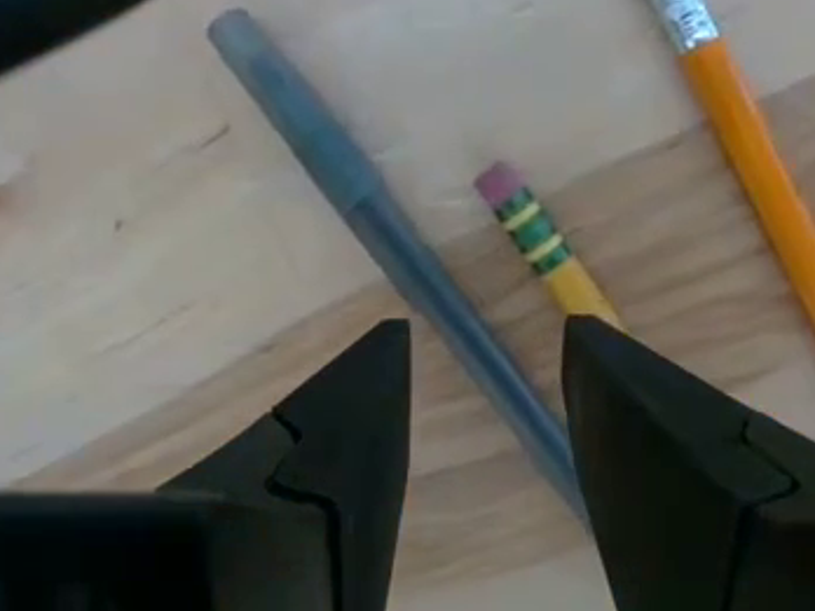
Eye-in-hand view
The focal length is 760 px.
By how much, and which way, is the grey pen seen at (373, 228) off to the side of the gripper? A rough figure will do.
2 cm to the left.
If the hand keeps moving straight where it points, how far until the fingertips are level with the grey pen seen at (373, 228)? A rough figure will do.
Roughly 4 cm.
